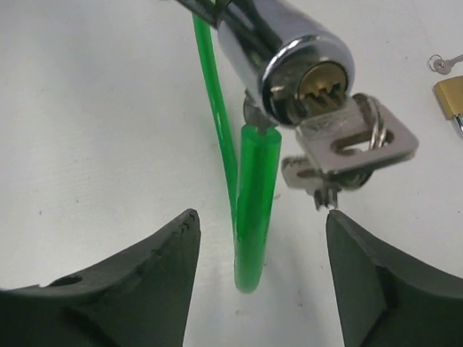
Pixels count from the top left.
Prompt: Checking alignment with the metal key at (442, 66): does the arm go left or right?
Response: right

Prompt: Work out how far the gripper fingertips are from the lock at (462, 95). Report lengths in cm. Just the number.
Response: 29.4

Prompt: Camera-to-metal key at (442, 66) range in cm? Just the number.
Response: 37.1

